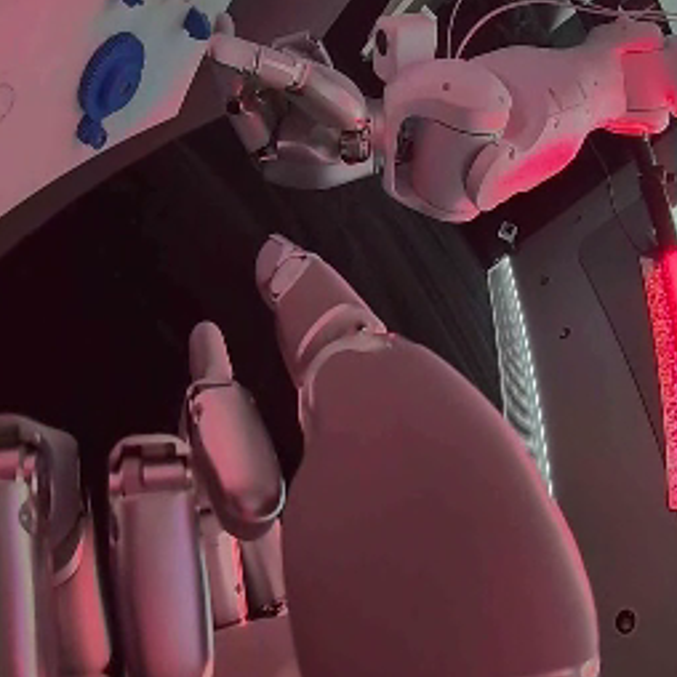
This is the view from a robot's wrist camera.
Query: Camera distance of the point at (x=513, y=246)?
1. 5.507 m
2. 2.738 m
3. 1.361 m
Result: 2
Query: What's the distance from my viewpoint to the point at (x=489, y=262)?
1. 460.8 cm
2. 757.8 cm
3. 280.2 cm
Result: 3
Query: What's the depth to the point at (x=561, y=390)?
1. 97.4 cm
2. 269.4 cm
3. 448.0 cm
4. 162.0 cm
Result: 4
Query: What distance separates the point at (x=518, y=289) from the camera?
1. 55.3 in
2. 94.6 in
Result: 2
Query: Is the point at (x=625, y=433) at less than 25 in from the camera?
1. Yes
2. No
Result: 2
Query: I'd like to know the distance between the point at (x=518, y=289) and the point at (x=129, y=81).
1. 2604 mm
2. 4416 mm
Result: 1
